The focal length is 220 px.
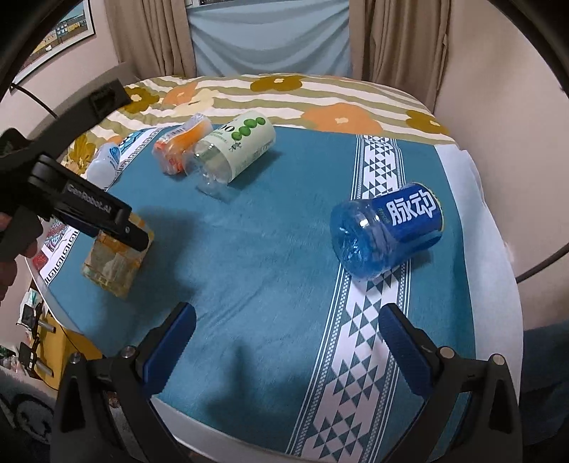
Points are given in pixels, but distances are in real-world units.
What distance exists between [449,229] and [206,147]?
0.947ft

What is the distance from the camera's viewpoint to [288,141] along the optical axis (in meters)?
0.296

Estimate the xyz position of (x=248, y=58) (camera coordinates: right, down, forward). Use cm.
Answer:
(-25.4, -125.6, 108.6)

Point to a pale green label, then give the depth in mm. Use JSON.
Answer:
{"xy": [235, 153], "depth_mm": 215}

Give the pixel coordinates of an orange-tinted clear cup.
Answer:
(181, 146)

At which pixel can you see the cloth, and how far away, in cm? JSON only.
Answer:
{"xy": [270, 271], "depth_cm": 19.3}

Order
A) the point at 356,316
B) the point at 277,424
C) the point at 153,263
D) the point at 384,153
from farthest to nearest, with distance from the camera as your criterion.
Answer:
the point at 384,153, the point at 153,263, the point at 356,316, the point at 277,424

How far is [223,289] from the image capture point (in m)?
0.186

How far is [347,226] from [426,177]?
189 mm

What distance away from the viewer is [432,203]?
14.8 cm

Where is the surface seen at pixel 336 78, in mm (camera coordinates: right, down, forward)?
(257, -835, 860)

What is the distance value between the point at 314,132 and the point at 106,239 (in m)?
0.312

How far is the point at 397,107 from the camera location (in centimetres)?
73.0

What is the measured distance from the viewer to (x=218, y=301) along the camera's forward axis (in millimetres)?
180

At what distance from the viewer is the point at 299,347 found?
157mm

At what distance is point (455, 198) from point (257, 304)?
274 millimetres

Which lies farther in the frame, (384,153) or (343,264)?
(384,153)

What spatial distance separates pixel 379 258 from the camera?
0.458ft

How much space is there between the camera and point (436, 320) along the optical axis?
0.507ft

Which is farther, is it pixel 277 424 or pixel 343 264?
pixel 343 264
